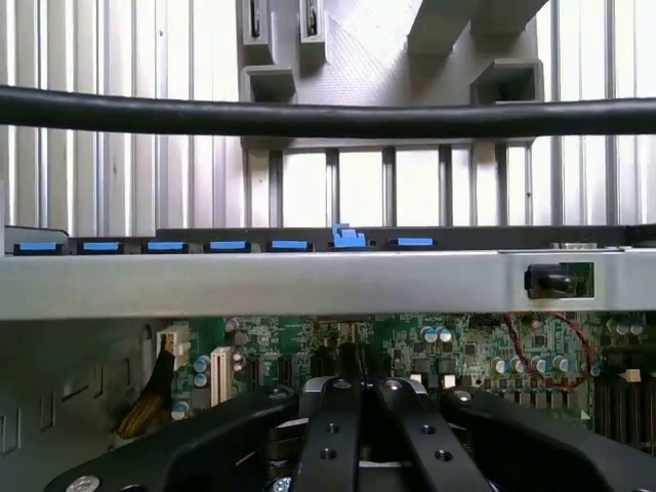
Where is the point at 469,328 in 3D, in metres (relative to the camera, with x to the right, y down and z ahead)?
(0.093, 0.051, 0.261)

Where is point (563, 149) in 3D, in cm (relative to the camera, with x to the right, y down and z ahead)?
(16.9, -7.3, 28.6)

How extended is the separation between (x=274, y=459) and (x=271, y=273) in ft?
0.154

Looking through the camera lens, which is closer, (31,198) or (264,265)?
(264,265)

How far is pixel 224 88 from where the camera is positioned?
0.921ft

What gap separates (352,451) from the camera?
3.14 inches

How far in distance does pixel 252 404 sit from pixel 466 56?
27.3cm

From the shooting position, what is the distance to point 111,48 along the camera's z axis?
279 mm

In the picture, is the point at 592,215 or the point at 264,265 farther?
the point at 592,215

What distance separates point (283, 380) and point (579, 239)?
0.215 meters

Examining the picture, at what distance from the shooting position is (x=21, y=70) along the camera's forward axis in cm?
27.7

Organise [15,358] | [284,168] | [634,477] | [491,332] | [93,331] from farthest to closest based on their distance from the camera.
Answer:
[284,168]
[491,332]
[93,331]
[15,358]
[634,477]

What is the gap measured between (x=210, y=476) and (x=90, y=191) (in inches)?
9.86

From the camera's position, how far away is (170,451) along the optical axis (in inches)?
3.21

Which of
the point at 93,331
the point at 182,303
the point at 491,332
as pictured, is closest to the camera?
the point at 182,303

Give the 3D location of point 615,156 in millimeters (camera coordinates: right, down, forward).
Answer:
(207, -68, 287)

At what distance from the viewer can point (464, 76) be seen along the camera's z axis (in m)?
0.278

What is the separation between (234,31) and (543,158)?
0.237 meters

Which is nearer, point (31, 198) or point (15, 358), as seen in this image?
point (15, 358)

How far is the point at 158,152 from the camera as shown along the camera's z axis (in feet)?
0.916

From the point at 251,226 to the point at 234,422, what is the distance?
196 millimetres

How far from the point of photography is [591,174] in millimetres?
286

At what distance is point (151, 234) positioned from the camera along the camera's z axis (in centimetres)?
27.7
